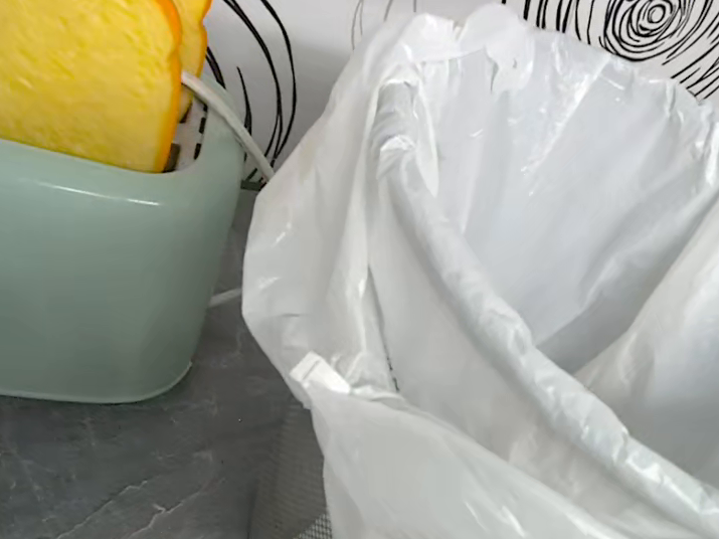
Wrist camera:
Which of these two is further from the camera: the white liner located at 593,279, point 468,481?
The white liner located at 593,279 is the farther one.
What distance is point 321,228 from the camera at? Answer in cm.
Estimated at 22.2 cm.
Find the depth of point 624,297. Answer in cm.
Roughly 39.0 cm from the viewpoint.
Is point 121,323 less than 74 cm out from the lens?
Yes.
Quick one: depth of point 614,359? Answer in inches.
I'd estimate 14.9 in.
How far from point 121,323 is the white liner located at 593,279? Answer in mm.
The distance is about 269 mm.
